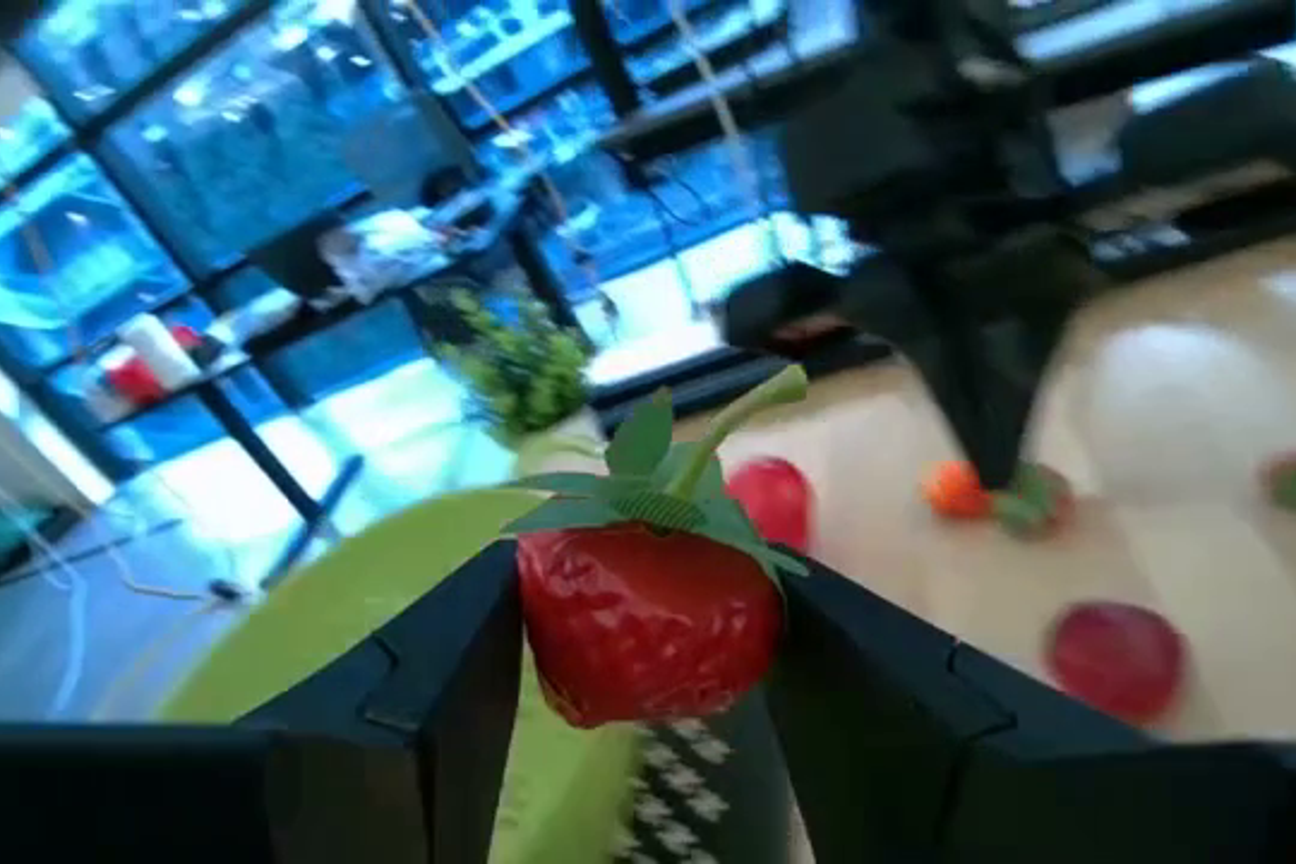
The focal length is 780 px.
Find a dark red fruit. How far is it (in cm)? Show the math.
Location: (649, 603)
Edges: (529, 632), (780, 608)
Apparent size = sqrt((780 - 529)^2 + (632 - 608)^2) = 252 px
Physical size ≈ 3.0 cm
Depth = focal length * physical size / apparent size = 780 * 3.0 / 252 = 9.3 cm
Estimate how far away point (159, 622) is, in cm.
300.9
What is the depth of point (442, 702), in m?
0.06
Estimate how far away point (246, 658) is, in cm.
23.9
